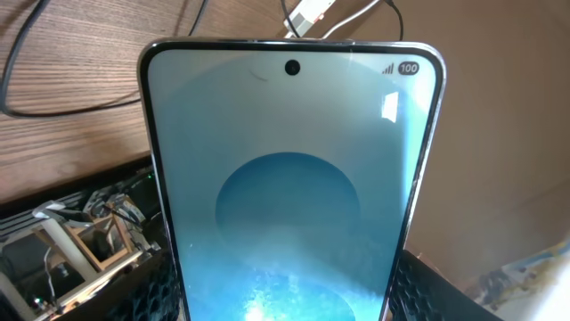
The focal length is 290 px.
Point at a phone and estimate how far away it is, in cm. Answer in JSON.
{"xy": [291, 120], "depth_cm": 7.1}
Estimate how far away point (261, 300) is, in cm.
9.6
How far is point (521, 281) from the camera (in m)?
2.10
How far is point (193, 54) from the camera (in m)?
0.07
